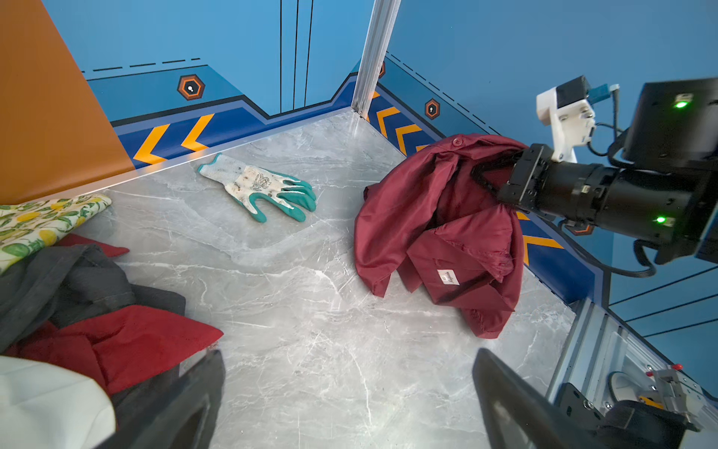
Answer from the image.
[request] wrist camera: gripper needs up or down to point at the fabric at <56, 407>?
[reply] down
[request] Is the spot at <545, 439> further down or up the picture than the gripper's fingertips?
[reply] down
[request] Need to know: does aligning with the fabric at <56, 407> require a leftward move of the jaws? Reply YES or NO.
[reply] YES
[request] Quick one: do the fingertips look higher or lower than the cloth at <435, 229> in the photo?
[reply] lower
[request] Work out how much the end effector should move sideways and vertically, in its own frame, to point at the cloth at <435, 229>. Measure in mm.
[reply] right by 124mm, down by 84mm
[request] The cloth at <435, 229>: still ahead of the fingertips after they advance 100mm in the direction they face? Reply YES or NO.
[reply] YES
